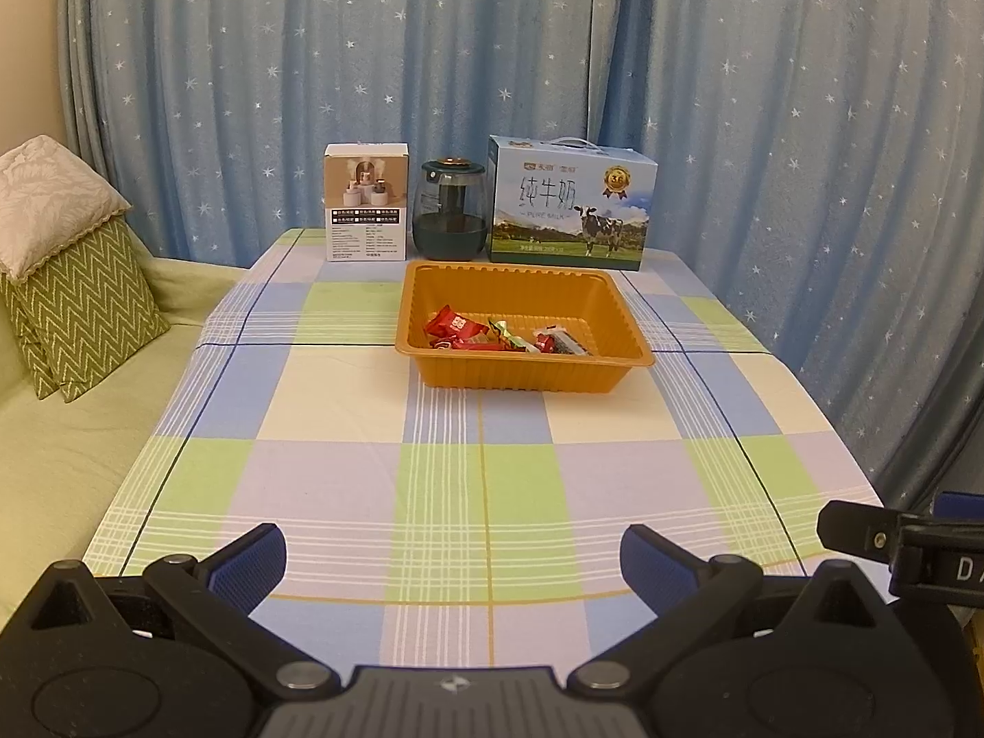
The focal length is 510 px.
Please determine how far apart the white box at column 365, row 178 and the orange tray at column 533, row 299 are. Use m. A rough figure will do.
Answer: Somewhere around 0.34 m.
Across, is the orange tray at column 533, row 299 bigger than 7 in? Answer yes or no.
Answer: yes
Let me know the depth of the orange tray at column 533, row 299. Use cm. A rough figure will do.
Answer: Depth: 68 cm.
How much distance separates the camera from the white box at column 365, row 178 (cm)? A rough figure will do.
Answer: Estimated at 75 cm.
